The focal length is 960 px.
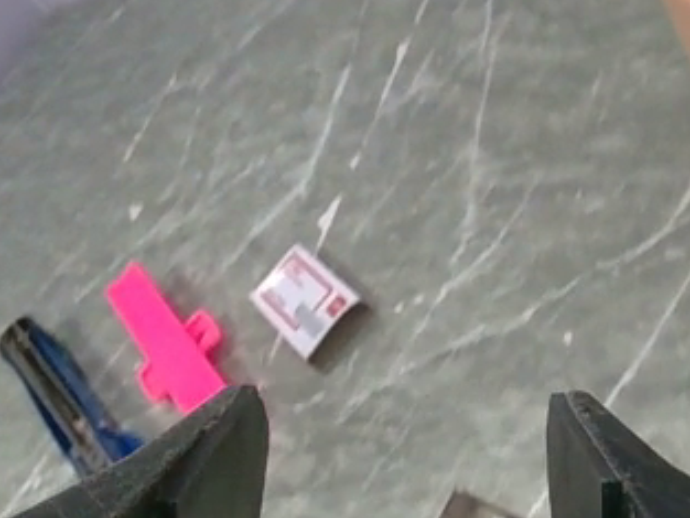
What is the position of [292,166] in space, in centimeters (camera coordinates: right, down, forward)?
(-2.9, -5.4, 56.7)

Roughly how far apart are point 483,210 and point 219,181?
0.21 m

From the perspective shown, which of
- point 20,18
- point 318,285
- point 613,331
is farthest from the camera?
point 20,18

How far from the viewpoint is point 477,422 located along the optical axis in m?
0.38

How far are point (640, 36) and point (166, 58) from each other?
1.341 ft

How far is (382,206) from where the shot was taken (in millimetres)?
499

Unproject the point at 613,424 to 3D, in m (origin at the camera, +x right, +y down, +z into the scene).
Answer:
(0.035, 0.021, 0.121)

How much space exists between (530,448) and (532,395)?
0.076ft

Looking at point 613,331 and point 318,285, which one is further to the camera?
point 318,285

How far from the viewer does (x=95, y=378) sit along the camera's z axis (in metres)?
0.56

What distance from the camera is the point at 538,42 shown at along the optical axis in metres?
0.50

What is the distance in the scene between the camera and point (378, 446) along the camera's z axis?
0.41m

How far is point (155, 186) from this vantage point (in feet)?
2.13

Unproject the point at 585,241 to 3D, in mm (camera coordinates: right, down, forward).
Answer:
(104, -8, 405)

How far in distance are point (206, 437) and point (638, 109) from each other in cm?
35.7

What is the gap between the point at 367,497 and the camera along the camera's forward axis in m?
0.40

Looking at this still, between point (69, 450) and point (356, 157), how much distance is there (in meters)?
0.21

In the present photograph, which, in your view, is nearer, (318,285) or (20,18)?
(318,285)

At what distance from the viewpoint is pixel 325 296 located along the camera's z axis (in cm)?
46.7

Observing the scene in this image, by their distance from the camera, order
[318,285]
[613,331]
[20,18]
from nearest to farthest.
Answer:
[613,331]
[318,285]
[20,18]

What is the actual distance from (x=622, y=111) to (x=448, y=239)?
101 millimetres

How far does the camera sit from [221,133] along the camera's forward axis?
0.64 metres
